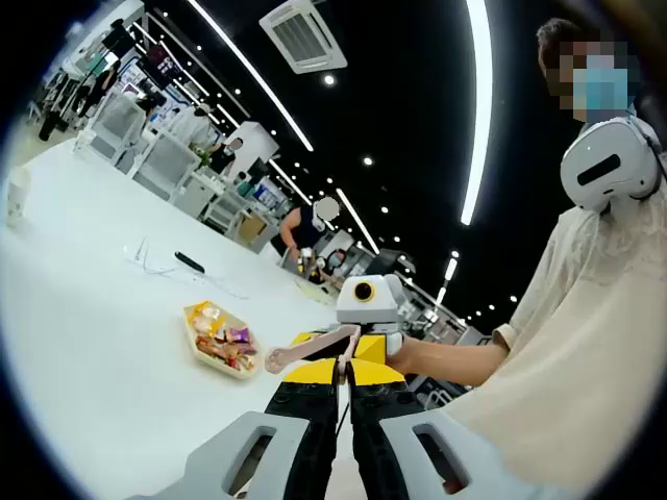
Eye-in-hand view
**Question:** From where the camera sits, does the container at <221, 338> lie nearer than pixel <173, 166>? Reply YES or NO.
**Answer:** YES

**Question:** Give me the range from the camera to pixel <295, 175>.
**Answer:** Roughly 5.988 metres

**Question:** If I drew a straight line from the container at <221, 338> to pixel <194, 317>, how long would it be?
**Answer:** Roughly 0.075 metres

**Question:** Estimate the camera's range to pixel <361, 386>.
**Answer:** Roughly 0.079 metres

